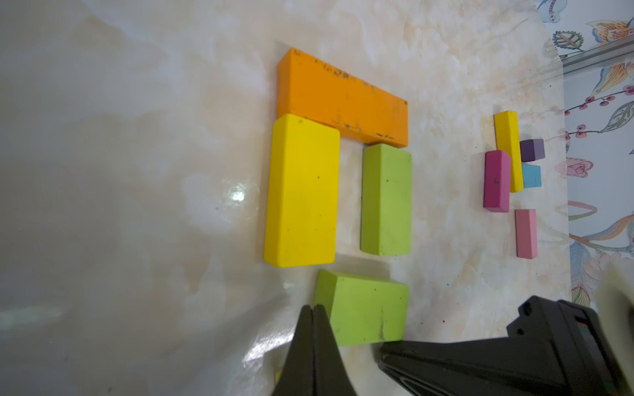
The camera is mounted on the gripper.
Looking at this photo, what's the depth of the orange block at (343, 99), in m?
About 0.112 m.
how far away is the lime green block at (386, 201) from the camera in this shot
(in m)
Close to 0.127 m.
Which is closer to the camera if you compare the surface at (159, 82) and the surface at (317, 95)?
It's the surface at (159, 82).
